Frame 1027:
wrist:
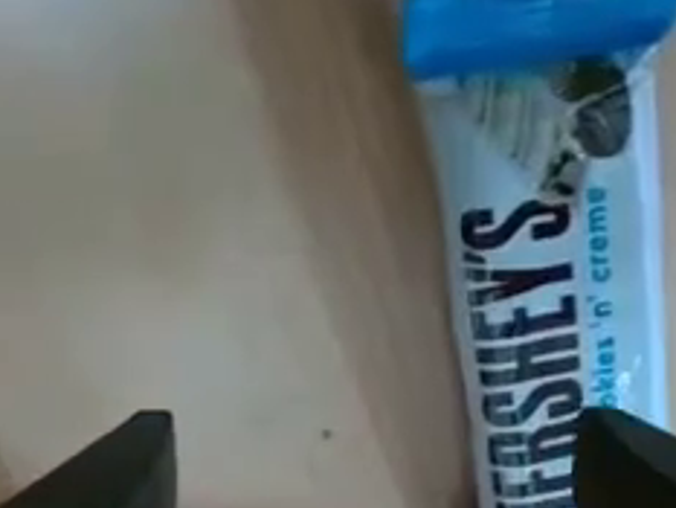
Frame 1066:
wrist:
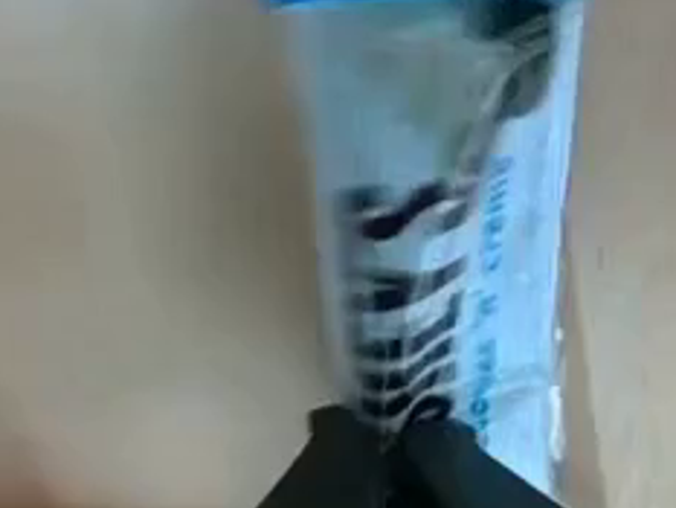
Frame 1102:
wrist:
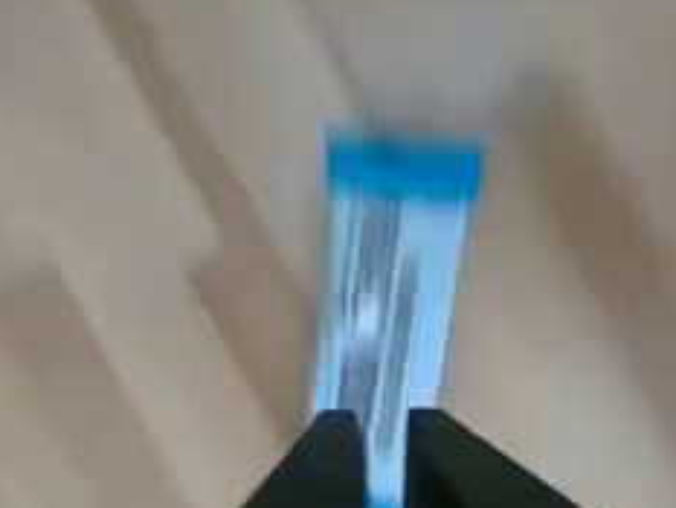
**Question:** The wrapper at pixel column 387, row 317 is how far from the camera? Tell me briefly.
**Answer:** Roughly 21.8 centimeters.

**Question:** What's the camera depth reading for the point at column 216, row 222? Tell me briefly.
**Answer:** Looks like 22.6 centimeters.

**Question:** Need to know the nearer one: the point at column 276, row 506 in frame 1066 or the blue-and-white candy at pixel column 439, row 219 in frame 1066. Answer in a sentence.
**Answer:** It's the point at column 276, row 506 in frame 1066.

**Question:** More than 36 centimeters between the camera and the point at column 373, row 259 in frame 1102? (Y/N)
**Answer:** N.

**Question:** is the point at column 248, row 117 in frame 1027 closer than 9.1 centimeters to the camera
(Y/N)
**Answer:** N.

